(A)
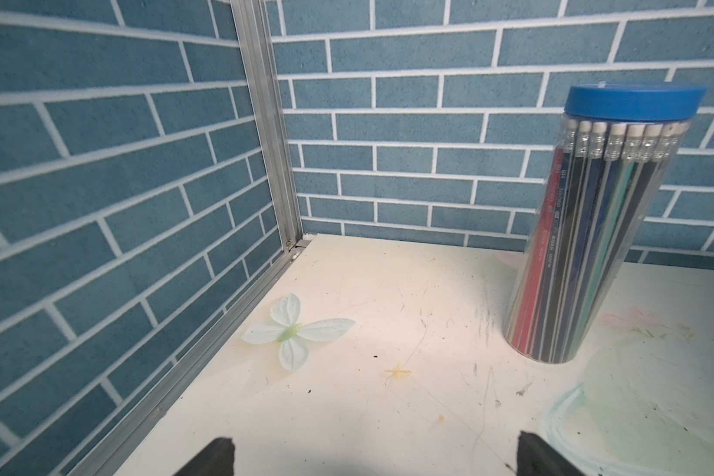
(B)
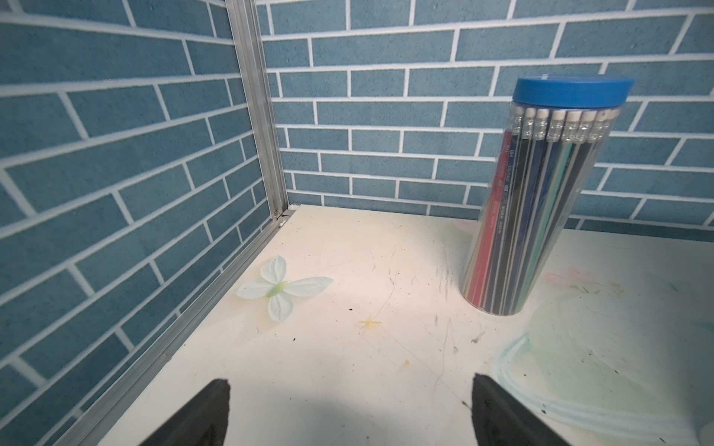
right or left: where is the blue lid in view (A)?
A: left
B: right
B
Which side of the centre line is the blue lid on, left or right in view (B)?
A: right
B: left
A
